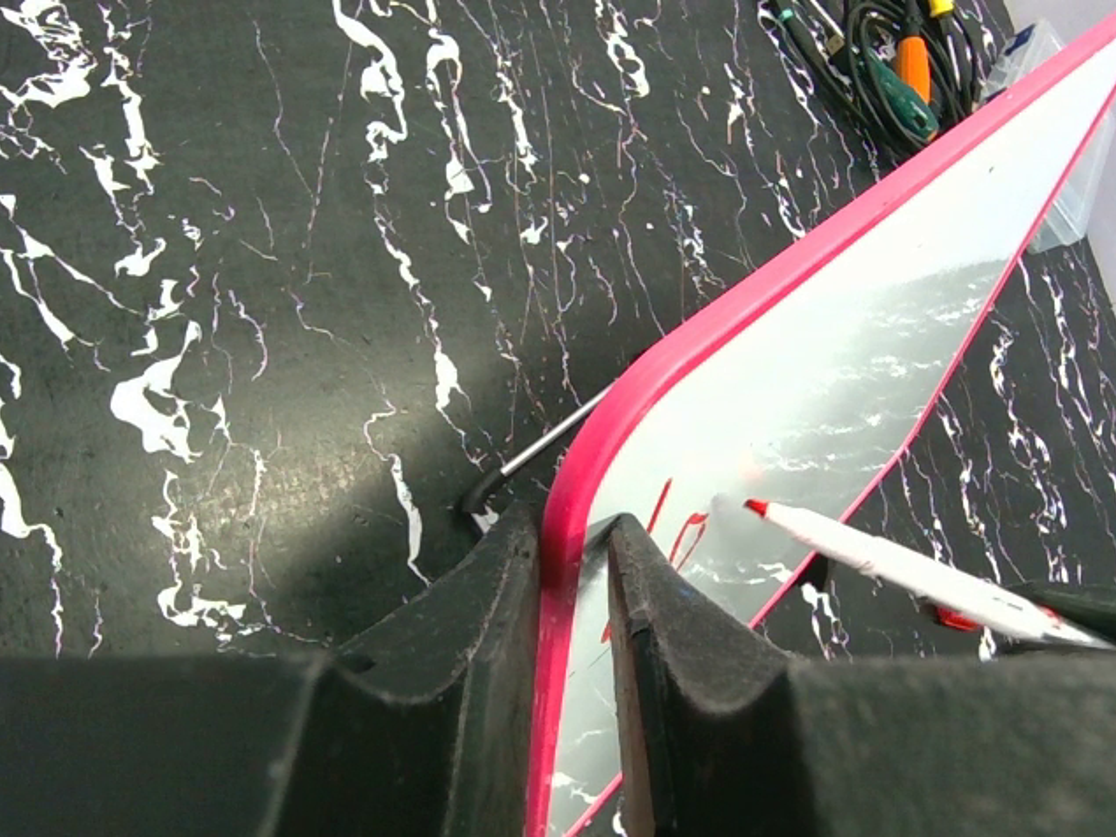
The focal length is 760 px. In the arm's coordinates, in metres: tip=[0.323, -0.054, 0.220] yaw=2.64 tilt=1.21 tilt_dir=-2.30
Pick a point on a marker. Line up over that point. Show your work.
Marker: pixel (879, 558)
Where the gripper would land: (323, 583)
Error right in the image ≈ 0.083 m
Error up in the image ≈ -0.004 m
Image right, in the arm's axes = (cos(yaw), sin(yaw)) = (cos(2.64), sin(2.64)) = (-0.877, 0.481)
Image up, in the arm's axes = (-sin(yaw), cos(yaw)) = (-0.481, -0.877)
Move = error right × image right + error up × image up = 0.083 × (-0.877, 0.481) + (-0.004) × (-0.481, -0.877) = (-0.071, 0.043) m
New position = tip + move = (0.323, -0.054) + (-0.071, 0.043) = (0.252, -0.011) m
Length of the move = √((-0.071)² + 0.043²) = 0.083 m
Lined up before moving (within 0.02 m)? 0.083 ≥ 0.02, so no
